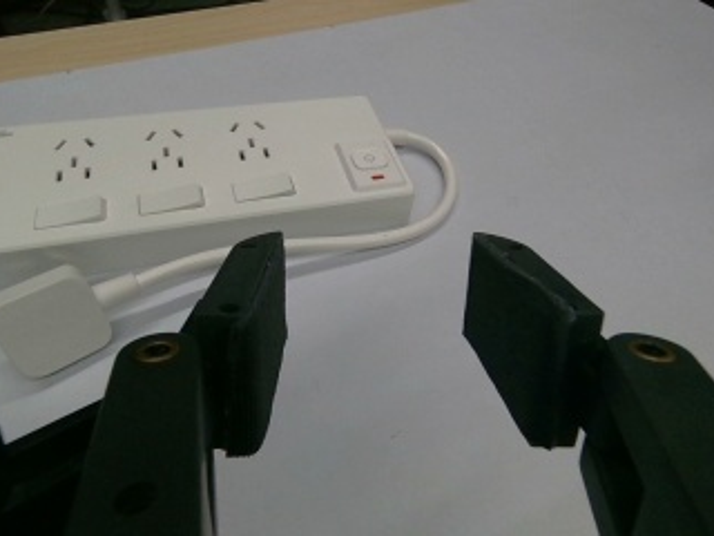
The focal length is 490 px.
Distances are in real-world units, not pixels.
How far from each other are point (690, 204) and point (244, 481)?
0.309m

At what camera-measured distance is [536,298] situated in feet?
0.279

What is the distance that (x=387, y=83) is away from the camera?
347 millimetres

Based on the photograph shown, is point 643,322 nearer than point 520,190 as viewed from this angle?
Yes

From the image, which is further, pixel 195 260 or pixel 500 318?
pixel 195 260

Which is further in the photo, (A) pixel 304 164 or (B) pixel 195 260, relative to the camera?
(A) pixel 304 164

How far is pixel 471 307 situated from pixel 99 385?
0.526 ft

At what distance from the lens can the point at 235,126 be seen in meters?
0.265

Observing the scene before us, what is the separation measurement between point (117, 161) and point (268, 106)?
0.089 metres

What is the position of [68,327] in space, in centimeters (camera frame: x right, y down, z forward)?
(-11.4, 2.3, 18.7)

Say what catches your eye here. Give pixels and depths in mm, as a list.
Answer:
- white plug [47, 320]: 182 mm
- white power strip [175, 182]: 235 mm

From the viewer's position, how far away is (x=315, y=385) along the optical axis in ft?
0.677

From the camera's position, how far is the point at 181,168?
0.787 ft

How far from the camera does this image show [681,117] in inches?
14.57

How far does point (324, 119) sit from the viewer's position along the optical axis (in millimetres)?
276

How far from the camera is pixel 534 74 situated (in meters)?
0.380

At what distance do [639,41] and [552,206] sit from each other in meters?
0.262

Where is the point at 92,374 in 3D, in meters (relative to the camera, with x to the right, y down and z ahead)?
(-0.110, 0.044, 0.197)
